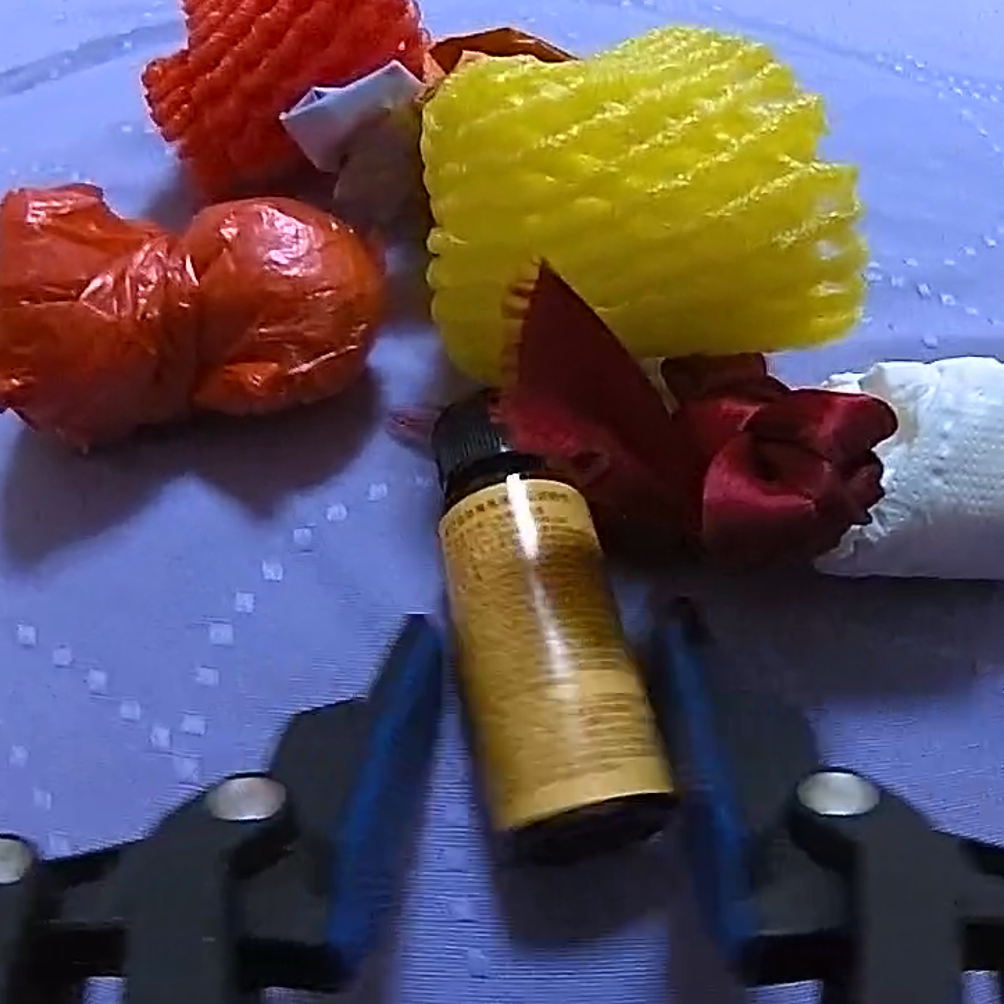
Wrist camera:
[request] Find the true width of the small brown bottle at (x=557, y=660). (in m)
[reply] about 0.023 m
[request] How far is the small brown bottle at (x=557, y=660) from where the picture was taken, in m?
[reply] about 0.105 m
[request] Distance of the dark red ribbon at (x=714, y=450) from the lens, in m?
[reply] about 0.108 m
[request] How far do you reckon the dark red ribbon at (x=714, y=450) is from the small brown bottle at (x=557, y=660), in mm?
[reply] about 33 mm
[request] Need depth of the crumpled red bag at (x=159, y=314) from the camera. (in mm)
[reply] about 135 mm
